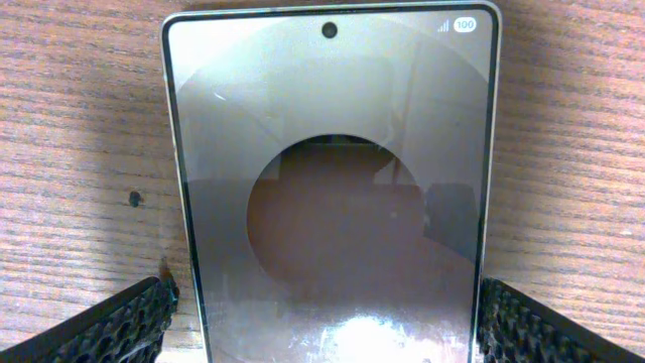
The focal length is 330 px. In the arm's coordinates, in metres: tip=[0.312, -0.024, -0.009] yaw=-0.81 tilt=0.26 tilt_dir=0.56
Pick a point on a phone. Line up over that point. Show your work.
Phone: pixel (334, 182)
Spot straight below the gripper: (321, 297)
Gap right in the image ≈ 0.003 m
Gap up in the image ≈ 0.035 m
Image right, in the arm's axes = (cos(yaw), sin(yaw)) = (cos(-0.81), sin(-0.81)) = (0.689, -0.724)
Image up, in the arm's axes = (-sin(yaw), cos(yaw)) = (0.724, 0.689)
Move = gap right × image right + gap up × image up = 0.003 × (0.689, -0.724) + 0.035 × (0.724, 0.689) = (0.027, 0.022) m
Target = tip + move = (0.312, -0.024) + (0.027, 0.022) = (0.339, -0.002) m
Length of the move = √(0.027² + 0.022²) = 0.035 m
Lined up before the move (within 0.02 m)? 0.035 ≥ 0.02, so no
